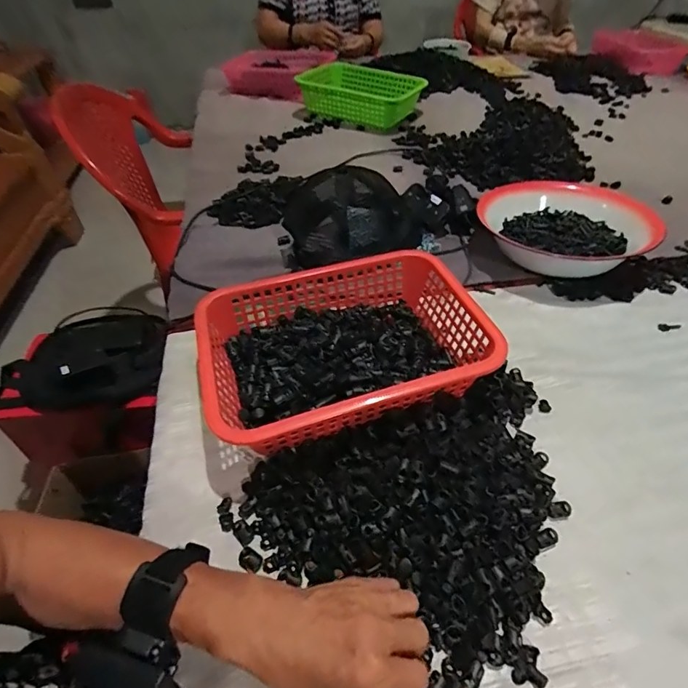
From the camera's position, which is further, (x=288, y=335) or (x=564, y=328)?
(x=564, y=328)

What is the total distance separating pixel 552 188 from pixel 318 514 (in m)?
0.646

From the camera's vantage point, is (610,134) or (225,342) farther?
(610,134)

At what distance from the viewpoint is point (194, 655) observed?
1.086 ft

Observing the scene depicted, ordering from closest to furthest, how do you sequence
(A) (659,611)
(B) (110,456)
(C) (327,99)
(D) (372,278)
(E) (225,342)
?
(A) (659,611), (E) (225,342), (D) (372,278), (B) (110,456), (C) (327,99)

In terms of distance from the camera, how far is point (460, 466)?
407mm

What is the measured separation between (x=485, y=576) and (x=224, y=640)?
0.205m

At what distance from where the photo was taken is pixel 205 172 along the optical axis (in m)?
1.058

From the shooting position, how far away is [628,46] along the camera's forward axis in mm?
1490

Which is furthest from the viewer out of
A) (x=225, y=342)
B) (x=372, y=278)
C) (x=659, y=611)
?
(x=372, y=278)

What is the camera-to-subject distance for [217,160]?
108.0 centimetres

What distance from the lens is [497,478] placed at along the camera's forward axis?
16.36 inches

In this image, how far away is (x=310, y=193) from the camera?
2.257 feet

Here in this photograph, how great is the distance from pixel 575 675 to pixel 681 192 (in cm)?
89.1

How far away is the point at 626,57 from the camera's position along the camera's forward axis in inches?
56.19

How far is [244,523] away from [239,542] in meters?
0.016

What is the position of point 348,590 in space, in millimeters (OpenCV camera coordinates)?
(3, 164, 295)

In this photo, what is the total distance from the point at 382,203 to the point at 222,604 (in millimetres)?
613

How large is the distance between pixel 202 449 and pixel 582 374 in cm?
44.8

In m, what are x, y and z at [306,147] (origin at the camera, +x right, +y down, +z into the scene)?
(-0.083, -0.436, 0.981)

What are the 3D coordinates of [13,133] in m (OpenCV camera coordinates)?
(-0.982, -0.625, 1.322)

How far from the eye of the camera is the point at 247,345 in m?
0.521

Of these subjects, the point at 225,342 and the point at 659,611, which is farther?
the point at 225,342
